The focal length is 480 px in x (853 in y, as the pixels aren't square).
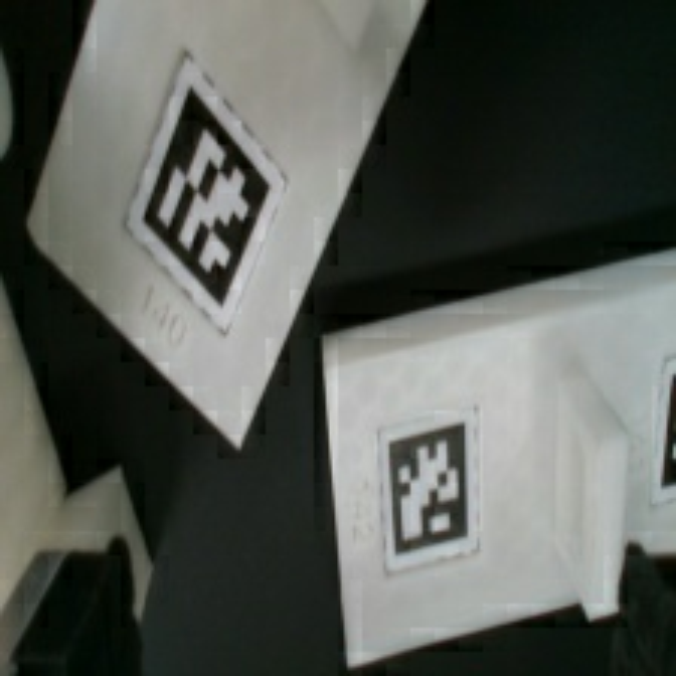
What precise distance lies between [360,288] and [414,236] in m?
0.016

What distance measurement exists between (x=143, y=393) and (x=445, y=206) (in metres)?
0.084

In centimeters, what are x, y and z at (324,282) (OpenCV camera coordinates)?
(-0.5, -0.7, 12.4)

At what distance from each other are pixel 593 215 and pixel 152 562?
5.25 inches

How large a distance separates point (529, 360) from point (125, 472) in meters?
0.109

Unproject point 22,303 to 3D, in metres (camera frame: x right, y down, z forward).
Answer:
(-0.079, -0.004, 0.118)

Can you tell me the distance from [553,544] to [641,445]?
1.08 inches

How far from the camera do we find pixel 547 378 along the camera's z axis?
0.123 m

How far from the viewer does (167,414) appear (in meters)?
0.128

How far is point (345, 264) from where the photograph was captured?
0.406ft

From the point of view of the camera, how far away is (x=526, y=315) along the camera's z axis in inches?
4.74

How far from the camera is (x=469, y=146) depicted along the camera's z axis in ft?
0.394

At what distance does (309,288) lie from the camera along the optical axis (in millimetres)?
124

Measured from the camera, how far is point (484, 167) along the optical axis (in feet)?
0.399

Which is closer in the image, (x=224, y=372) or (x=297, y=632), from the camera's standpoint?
(x=224, y=372)

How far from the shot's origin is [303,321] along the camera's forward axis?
0.126m

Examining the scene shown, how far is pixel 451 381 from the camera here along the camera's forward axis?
0.121 m

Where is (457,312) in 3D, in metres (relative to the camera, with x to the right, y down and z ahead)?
(0.030, -0.003, 0.124)
